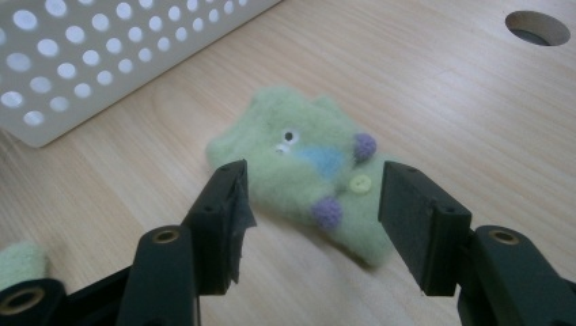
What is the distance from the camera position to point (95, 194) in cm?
16.8

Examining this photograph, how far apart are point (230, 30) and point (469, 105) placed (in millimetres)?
192

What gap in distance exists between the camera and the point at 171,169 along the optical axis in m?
0.18

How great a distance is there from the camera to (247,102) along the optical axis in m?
0.21

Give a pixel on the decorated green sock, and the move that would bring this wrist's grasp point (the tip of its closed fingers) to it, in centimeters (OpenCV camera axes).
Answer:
[313,170], offset (0.4, -0.3, 3.8)

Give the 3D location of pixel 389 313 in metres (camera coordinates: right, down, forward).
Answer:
(0.048, 0.070, 0.137)

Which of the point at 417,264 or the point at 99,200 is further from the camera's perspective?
the point at 99,200

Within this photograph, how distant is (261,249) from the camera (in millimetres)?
153

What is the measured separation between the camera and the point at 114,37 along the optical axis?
0.18 meters

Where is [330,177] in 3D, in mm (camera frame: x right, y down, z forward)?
(22, 7, 151)

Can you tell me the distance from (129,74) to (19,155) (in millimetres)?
83

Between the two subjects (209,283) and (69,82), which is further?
(69,82)

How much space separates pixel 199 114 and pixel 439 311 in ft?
0.58

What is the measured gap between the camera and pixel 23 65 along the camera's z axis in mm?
151

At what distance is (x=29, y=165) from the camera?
0.18 m

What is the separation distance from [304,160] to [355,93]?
0.09m

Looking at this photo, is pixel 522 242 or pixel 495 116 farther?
pixel 495 116

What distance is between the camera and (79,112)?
189mm
